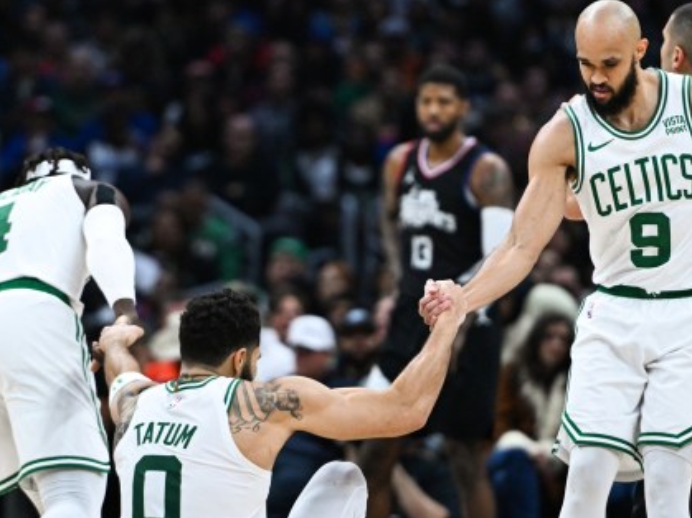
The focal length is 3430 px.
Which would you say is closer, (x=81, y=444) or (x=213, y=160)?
(x=81, y=444)

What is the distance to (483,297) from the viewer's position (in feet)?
45.2

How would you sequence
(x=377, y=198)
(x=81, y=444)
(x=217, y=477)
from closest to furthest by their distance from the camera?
(x=217, y=477), (x=81, y=444), (x=377, y=198)

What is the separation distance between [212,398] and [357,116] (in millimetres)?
21448

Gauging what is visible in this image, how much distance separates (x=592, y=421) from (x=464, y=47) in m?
25.0

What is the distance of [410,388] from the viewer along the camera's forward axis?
1294 centimetres

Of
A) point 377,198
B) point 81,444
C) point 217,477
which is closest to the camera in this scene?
point 217,477

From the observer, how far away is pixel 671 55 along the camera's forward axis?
50.0ft

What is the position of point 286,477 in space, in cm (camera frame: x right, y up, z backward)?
(-36, -131, -2046)

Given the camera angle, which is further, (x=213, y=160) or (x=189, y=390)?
(x=213, y=160)

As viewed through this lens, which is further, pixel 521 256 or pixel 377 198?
pixel 377 198

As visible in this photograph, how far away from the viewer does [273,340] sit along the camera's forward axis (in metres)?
23.5

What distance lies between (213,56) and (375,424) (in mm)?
24379

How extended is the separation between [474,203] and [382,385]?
1191mm

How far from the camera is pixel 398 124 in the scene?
33.6 metres

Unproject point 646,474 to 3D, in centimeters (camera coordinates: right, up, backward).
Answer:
(117, -84, -1339)

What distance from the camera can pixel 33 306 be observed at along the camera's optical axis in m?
14.9

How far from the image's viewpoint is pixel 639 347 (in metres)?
13.5

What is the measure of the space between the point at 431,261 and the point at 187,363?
21.8 feet

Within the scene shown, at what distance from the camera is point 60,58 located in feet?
120

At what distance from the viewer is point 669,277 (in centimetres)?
1361

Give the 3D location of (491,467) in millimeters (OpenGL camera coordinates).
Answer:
(899, -1292, -21185)

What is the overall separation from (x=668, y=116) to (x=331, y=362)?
10.1m
